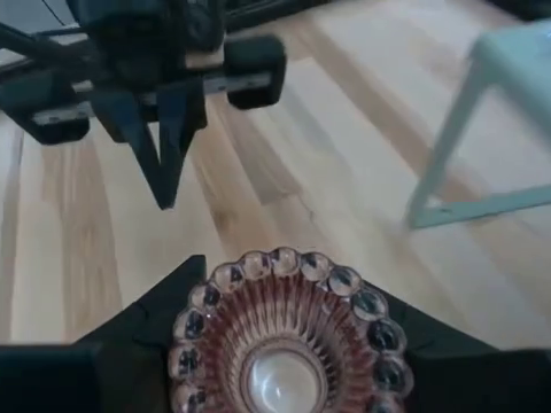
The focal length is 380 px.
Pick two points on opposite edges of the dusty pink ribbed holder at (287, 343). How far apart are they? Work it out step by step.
Actual size ≈ 3.9 cm
Edges: (172, 329), (402, 329)
Size in pixels = 402 - 172 = 230 px
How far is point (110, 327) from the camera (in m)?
0.065
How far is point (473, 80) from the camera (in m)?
0.177
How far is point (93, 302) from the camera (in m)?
0.292
